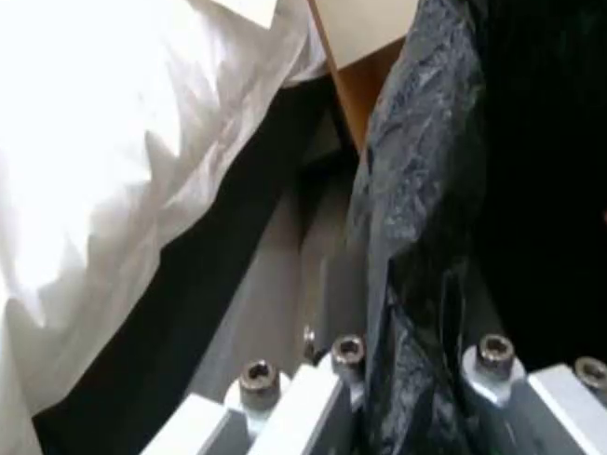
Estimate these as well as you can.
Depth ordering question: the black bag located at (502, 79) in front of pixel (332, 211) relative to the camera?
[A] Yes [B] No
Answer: [A] Yes
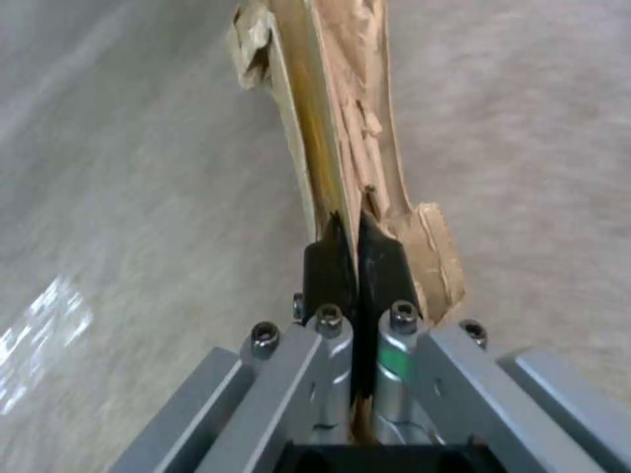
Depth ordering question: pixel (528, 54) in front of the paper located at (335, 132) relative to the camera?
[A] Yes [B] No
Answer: [B] No
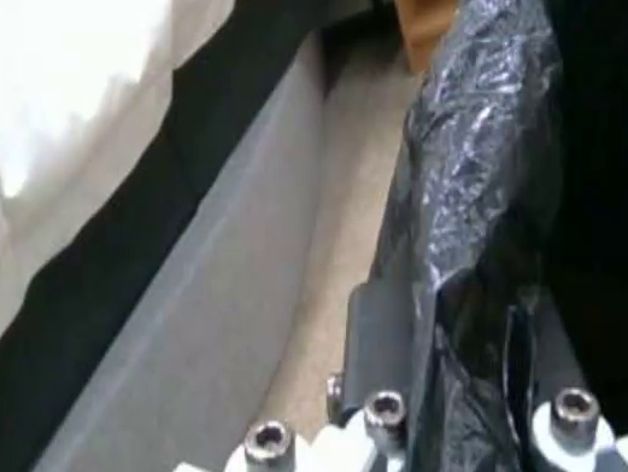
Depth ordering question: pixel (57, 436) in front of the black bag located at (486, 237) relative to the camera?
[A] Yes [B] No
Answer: [B] No
